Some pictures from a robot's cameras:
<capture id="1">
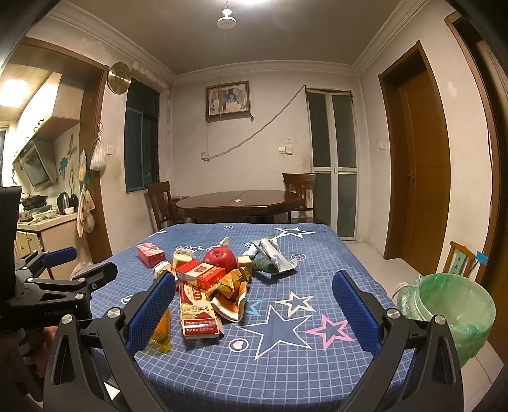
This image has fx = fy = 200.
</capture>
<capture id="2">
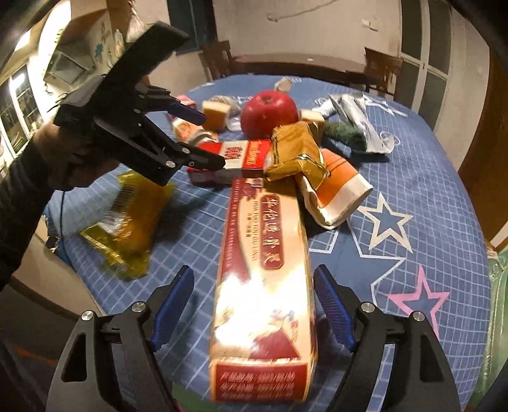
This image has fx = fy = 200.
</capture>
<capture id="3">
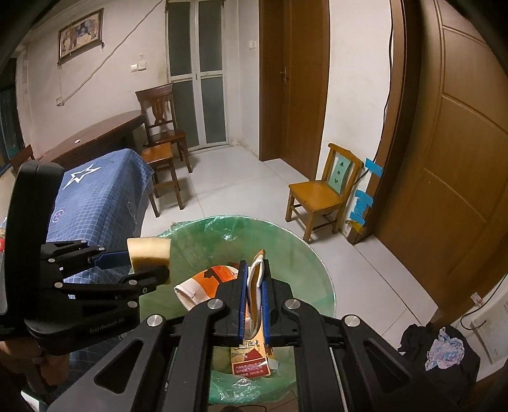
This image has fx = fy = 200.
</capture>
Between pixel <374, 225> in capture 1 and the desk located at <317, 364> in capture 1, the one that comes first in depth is the desk located at <317, 364> in capture 1.
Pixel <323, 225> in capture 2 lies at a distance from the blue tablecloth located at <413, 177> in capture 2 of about 0.19 metres.
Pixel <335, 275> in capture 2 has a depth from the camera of 0.14 metres.
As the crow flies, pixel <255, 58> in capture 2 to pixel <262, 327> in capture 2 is 1.55 metres.
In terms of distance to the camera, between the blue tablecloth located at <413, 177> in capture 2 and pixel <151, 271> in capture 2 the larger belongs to the blue tablecloth located at <413, 177> in capture 2.
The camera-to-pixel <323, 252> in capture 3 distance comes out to 1.13 metres.
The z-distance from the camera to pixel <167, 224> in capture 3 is 1.33 metres.
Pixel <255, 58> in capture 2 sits 1.07 metres from the camera.
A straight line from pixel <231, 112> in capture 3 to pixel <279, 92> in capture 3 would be 0.78 metres long.
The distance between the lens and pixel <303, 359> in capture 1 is 0.19 metres.
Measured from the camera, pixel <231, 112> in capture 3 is 2.21 metres away.
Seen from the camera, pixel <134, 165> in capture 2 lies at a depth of 0.11 metres.
